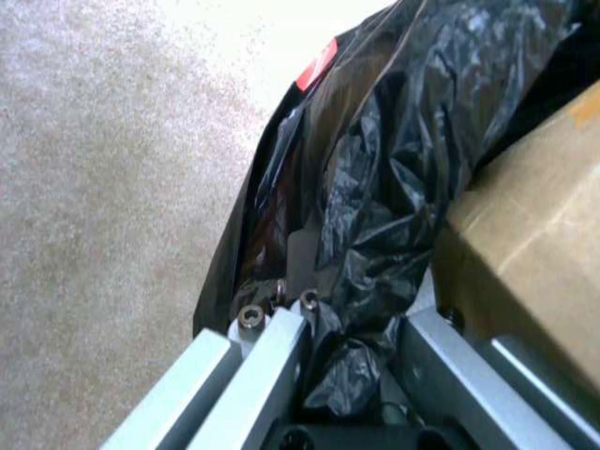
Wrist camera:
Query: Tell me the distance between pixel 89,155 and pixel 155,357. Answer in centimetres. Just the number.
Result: 19.3
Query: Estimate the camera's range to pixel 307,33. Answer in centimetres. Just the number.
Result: 60.3
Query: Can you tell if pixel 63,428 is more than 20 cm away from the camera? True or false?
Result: True.
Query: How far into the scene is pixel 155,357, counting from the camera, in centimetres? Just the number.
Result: 32.1
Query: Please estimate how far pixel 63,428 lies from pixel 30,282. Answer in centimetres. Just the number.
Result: 11.0
